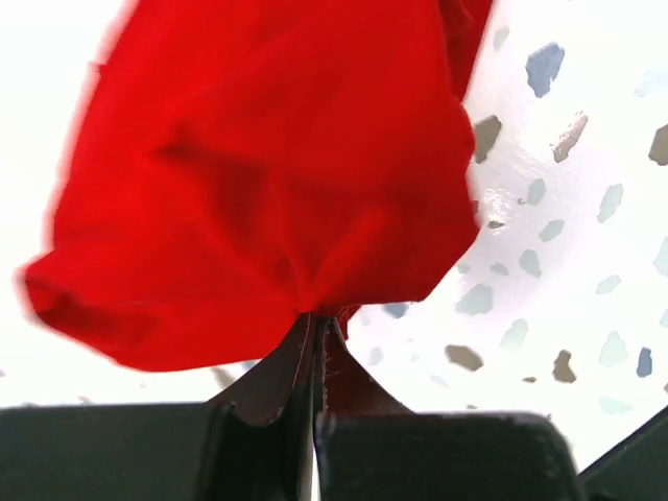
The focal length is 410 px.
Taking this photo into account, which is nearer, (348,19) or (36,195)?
(348,19)

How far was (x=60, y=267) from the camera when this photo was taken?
21.6 centimetres

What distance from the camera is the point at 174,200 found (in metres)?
0.19

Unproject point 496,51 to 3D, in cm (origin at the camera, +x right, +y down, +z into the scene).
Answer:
(6.0, -7.8, 15.5)

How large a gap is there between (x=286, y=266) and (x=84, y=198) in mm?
112

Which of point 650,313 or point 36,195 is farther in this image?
point 36,195

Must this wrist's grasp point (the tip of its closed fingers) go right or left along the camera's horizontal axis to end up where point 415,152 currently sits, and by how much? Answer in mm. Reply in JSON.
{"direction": "right", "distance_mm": 39}

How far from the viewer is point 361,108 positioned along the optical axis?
0.16 meters

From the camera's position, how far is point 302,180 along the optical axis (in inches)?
7.07

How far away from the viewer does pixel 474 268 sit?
0.19 metres

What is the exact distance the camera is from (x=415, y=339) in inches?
8.33

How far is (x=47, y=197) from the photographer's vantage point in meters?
0.24

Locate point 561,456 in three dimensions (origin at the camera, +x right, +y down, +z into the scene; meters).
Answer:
(0.017, 0.016, 0.031)

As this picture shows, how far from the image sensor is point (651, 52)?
0.471ft

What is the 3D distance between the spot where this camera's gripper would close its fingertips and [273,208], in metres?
0.06

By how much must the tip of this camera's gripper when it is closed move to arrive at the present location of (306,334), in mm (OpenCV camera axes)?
(-2, -1, -31)

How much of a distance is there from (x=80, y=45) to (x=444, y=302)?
218mm

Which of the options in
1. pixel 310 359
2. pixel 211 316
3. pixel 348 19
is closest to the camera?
pixel 310 359

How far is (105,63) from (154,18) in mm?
35

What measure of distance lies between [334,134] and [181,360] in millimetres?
158

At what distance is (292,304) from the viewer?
0.671 feet

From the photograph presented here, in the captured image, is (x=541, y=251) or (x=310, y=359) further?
(x=541, y=251)

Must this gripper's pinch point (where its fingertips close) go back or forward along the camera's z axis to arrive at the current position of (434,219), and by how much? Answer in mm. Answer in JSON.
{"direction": "forward", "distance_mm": 29}

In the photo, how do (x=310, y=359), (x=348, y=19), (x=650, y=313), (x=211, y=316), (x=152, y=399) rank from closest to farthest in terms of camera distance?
(x=310, y=359)
(x=348, y=19)
(x=650, y=313)
(x=211, y=316)
(x=152, y=399)

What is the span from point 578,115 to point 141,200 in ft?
0.65

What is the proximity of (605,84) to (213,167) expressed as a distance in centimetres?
16.3

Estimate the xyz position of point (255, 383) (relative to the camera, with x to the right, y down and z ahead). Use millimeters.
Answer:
(-18, 27, 84)
